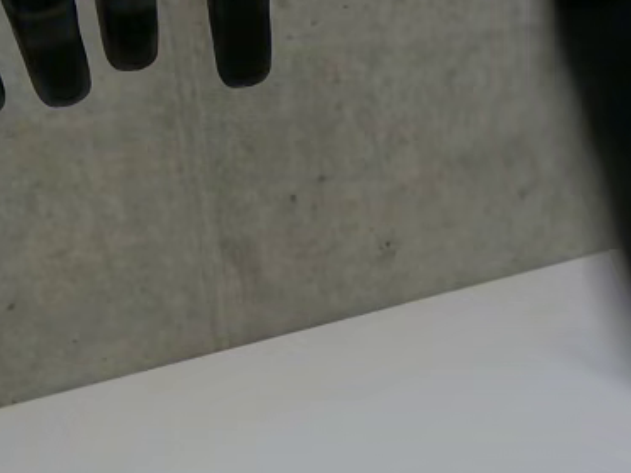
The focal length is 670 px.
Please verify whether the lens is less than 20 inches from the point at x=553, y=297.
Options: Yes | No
No
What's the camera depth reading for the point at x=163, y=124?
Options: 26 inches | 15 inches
26 inches
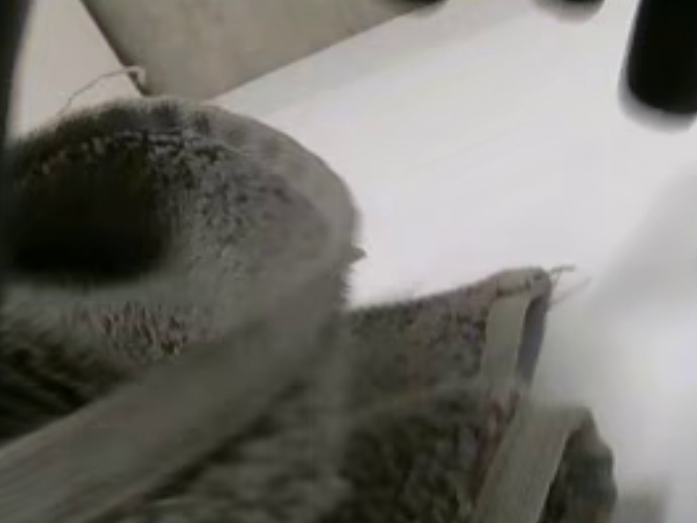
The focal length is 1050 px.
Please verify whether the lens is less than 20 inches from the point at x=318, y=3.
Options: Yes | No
No
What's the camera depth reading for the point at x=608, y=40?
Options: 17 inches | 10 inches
17 inches
